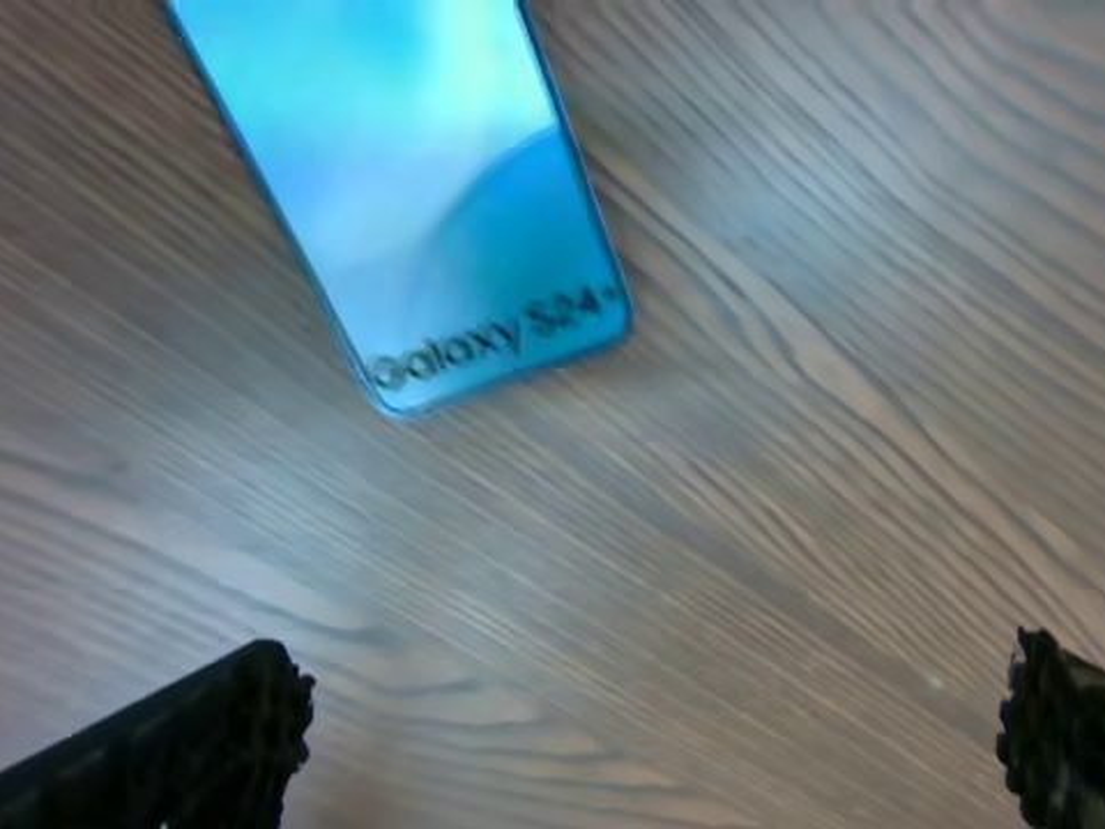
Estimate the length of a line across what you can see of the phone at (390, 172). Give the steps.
Real size ≈ 7.4 cm
Endpoints: (280, 214), (562, 108)
Size in pixels = sqrt((562 - 280)^2 + (214 - 108)^2) = 301 px
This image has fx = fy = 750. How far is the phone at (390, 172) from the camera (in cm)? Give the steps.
Depth = focal length * real size / size in pixels = 750 * 7.4 / 301 = 18.4 cm
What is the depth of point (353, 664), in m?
0.246
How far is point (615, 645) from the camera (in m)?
0.255
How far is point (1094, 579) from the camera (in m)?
0.270
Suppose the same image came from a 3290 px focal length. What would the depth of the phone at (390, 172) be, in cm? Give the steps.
Depth = focal length * real size / size in pixels = 3290 * 7.4 / 301 = 80.9 cm
